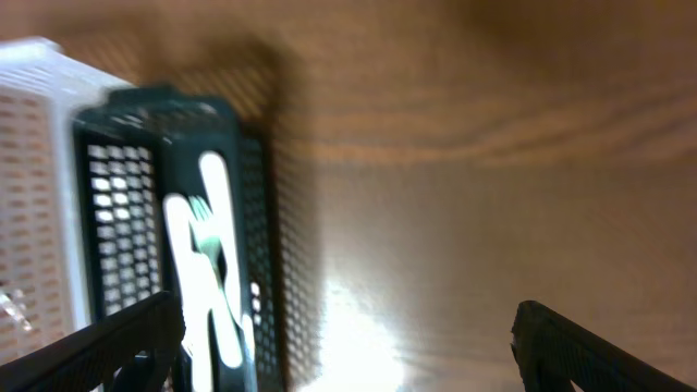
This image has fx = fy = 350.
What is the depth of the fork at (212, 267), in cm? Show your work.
Real size ≈ 16.2 cm
Edges: (197, 196), (235, 367)
Apparent size = √((235 − 197)² + (367 − 196)²) = 175 px
Depth = focal length × real size ÷ apparent size = 350 × 16.2 ÷ 175 = 32.4 cm
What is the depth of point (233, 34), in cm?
31.0
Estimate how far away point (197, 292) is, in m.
0.322
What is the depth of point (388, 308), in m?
0.306
